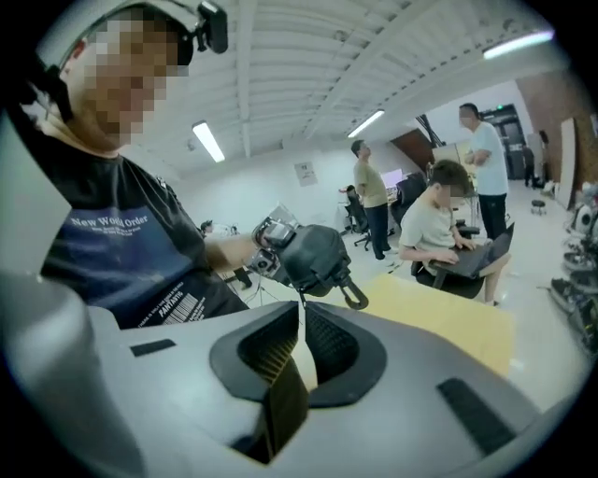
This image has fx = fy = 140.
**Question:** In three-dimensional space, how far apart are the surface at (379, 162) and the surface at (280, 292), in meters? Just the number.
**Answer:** 5.042

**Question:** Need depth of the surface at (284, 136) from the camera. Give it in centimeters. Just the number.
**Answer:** 315.2

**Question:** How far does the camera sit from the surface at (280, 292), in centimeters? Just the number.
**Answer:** 220.8

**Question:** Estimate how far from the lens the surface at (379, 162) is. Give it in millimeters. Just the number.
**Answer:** 4238

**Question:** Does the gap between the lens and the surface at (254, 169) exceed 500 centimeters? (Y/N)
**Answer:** N.

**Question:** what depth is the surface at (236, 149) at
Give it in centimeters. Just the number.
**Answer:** 291.3

